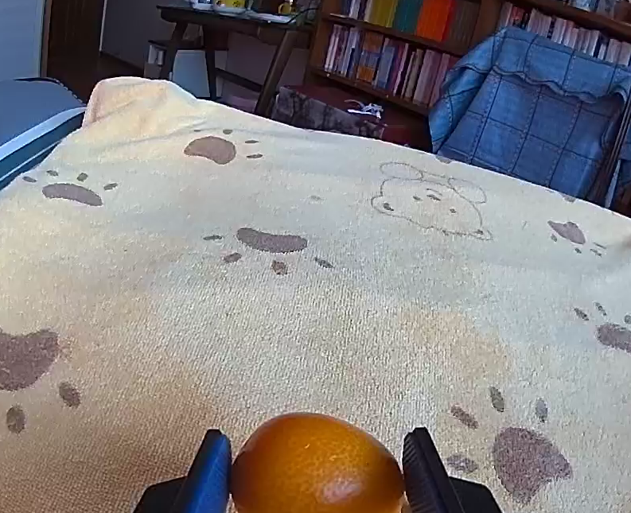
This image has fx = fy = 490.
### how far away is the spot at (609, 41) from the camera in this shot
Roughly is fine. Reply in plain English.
The camera is separated from the spot at (609, 41) by 119 centimetres.

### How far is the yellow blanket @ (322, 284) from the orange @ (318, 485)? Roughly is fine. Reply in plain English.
The actual distance between the yellow blanket @ (322, 284) and the orange @ (318, 485) is close to 15 centimetres.

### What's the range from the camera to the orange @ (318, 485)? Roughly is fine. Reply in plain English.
The z-distance from the camera to the orange @ (318, 485) is 11 centimetres.

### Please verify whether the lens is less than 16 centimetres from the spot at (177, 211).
No

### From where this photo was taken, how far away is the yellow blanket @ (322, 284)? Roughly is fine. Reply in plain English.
The yellow blanket @ (322, 284) sits 25 centimetres from the camera.

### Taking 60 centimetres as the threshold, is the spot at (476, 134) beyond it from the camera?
Yes

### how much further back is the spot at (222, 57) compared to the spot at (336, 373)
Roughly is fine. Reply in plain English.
How much farther the spot at (222, 57) is than the spot at (336, 373) from the camera: 278 centimetres.

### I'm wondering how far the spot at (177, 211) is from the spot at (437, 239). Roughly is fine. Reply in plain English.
The spot at (177, 211) lies at a distance from the spot at (437, 239) of about 18 centimetres.

